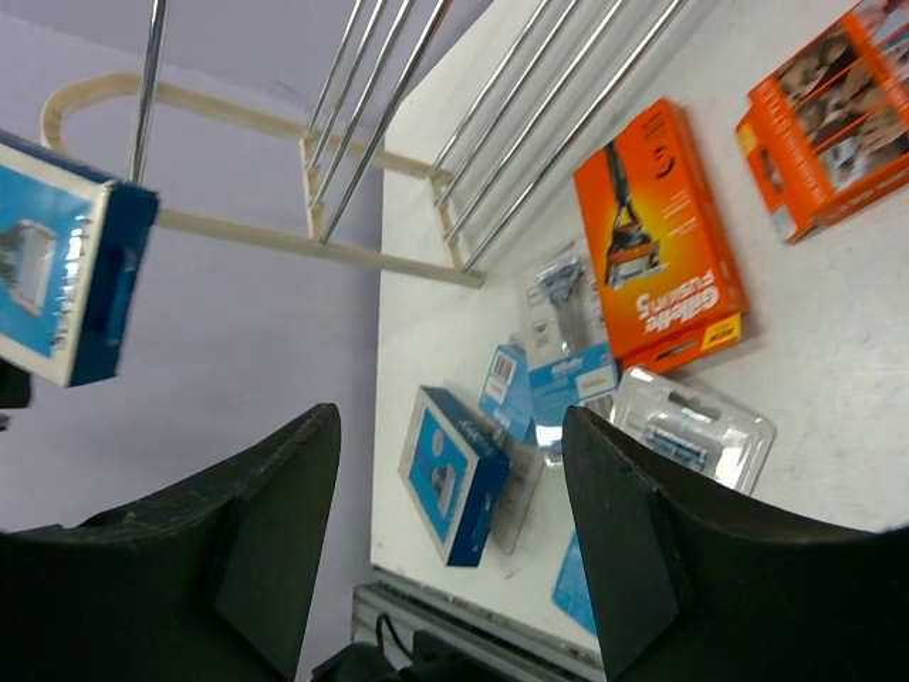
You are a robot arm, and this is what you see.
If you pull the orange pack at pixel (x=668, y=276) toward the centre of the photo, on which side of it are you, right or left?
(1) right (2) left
(2)

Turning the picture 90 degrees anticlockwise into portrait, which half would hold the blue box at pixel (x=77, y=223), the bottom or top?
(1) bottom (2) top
(1)

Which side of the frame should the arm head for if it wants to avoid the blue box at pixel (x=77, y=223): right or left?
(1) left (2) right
(2)

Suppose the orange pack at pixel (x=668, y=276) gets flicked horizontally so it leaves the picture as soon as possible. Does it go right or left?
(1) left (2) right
(2)

